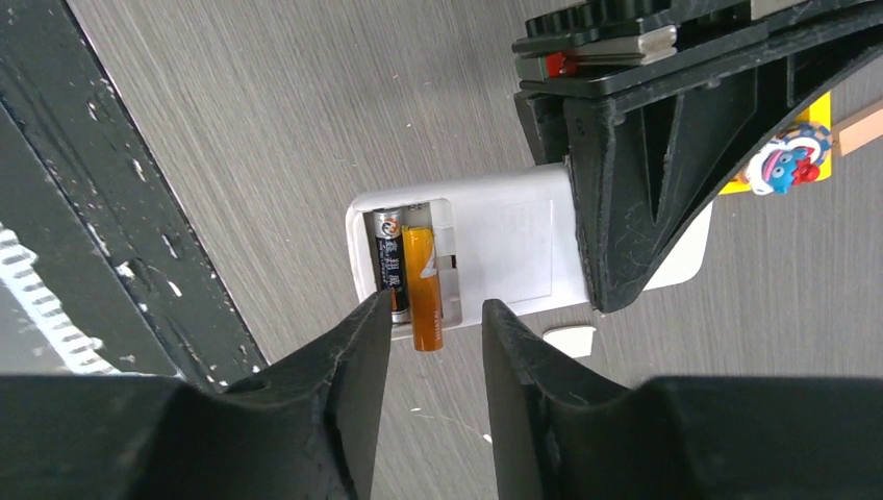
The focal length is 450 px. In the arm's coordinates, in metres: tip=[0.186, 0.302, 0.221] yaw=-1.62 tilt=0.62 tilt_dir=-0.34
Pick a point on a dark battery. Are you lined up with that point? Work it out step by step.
Dark battery: pixel (387, 218)
Going straight down, the gripper lands at: (431, 295)
Offset right in the image ≈ -0.014 m
Offset up in the image ≈ 0.027 m
Image right, in the arm's axes = (cos(yaw), sin(yaw)) = (cos(-1.62), sin(-1.62)) = (-0.049, -0.999)
Image up, in the arm's axes = (-sin(yaw), cos(yaw)) = (0.999, -0.049)
Move = offset right × image right + offset up × image up = -0.014 × (-0.049, -0.999) + 0.027 × (0.999, -0.049) = (0.028, 0.013) m
Goal = tip + move = (0.186, 0.302) + (0.028, 0.013) = (0.214, 0.315) m
Distance to move = √(0.028² + 0.013²) = 0.031 m
Lined up (within 0.02 m)? 0.031 ≥ 0.02, so no
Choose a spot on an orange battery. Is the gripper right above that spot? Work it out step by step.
Orange battery: pixel (424, 294)
Going straight down, the gripper lands at: (431, 295)
Offset right in the image ≈ -0.002 m
Offset up in the image ≈ 0.001 m
Image right, in the arm's axes = (cos(yaw), sin(yaw)) = (cos(-1.62), sin(-1.62)) = (-0.049, -0.999)
Image up, in the arm's axes = (-sin(yaw), cos(yaw)) = (0.999, -0.049)
Move = offset right × image right + offset up × image up = -0.002 × (-0.049, -0.999) + 0.001 × (0.999, -0.049) = (0.001, 0.002) m
Goal = tip + move = (0.186, 0.302) + (0.001, 0.002) = (0.187, 0.304) m
Distance to move = √(0.001² + 0.002²) = 0.002 m
Lined up (within 0.02 m)? 0.002 < 0.02, so yes
